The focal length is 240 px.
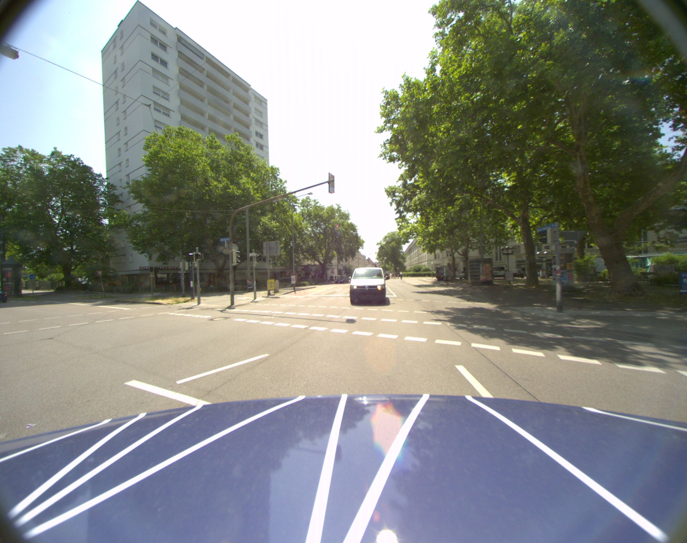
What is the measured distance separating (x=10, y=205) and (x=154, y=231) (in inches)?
1096

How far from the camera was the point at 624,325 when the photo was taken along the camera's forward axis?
7093 mm

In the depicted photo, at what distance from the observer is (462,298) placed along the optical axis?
15.7 metres

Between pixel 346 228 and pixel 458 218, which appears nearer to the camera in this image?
pixel 458 218

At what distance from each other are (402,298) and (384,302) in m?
3.49

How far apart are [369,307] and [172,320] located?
8.66 m

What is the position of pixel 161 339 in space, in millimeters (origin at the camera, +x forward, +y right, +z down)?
(6698, -5100, 1810)

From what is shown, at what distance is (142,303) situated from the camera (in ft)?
57.0

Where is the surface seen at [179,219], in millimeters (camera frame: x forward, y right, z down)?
(25664, -17652, -5786)

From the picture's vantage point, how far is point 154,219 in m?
27.3

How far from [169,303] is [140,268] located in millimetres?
33261

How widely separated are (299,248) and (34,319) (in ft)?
133

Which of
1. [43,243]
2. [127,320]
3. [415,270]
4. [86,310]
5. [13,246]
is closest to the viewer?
[127,320]

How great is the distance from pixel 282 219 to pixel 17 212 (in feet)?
112

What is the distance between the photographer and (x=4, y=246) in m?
38.7

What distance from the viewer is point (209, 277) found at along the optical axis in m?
47.0

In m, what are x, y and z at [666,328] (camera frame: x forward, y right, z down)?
(6.58, 8.77, 1.49)

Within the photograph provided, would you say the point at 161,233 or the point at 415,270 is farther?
the point at 415,270

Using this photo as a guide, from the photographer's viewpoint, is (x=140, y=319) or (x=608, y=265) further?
(x=608, y=265)

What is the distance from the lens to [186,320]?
991 centimetres

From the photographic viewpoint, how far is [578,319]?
824 cm

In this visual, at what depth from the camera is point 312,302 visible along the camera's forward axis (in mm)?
14862

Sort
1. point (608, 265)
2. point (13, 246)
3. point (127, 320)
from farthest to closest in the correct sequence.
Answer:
1. point (13, 246)
2. point (608, 265)
3. point (127, 320)
